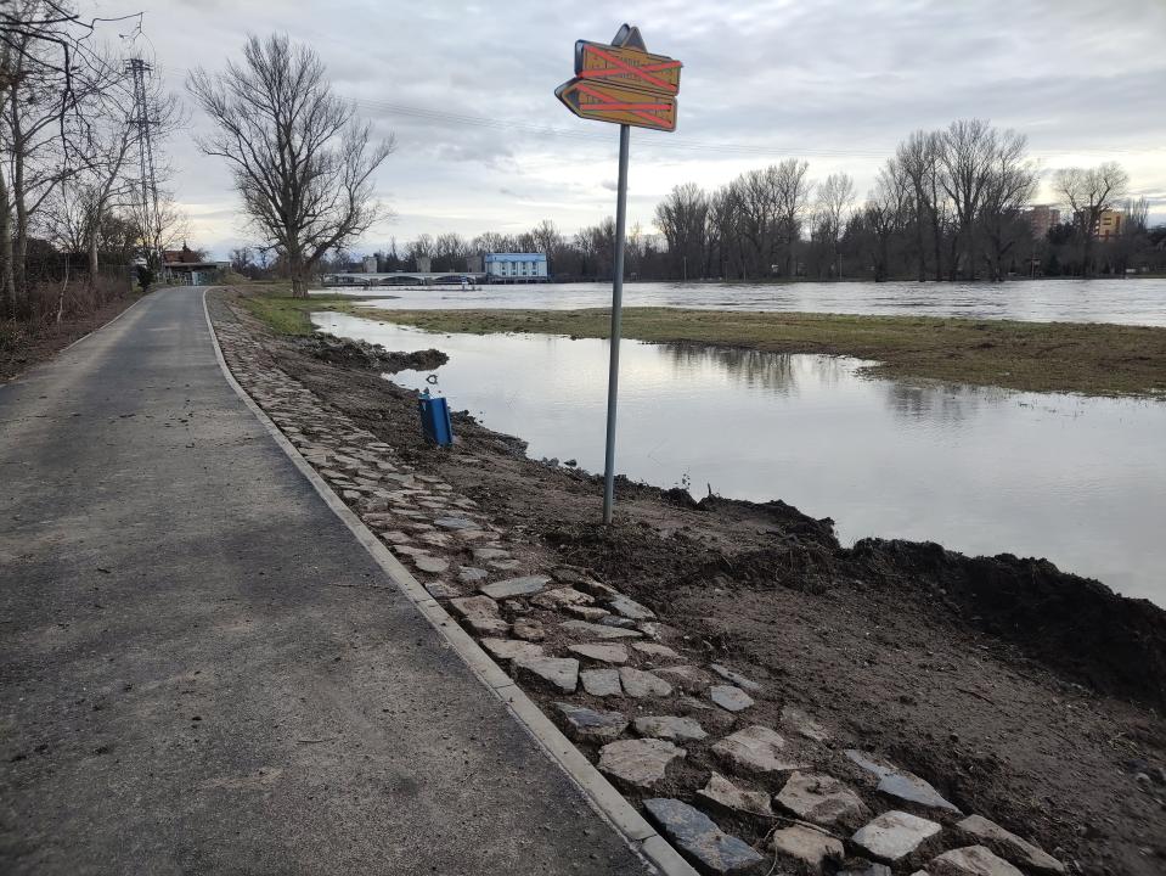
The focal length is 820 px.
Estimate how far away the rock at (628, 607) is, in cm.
469.1
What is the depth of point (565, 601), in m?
4.766
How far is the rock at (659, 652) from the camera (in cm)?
415.6
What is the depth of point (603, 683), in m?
3.746
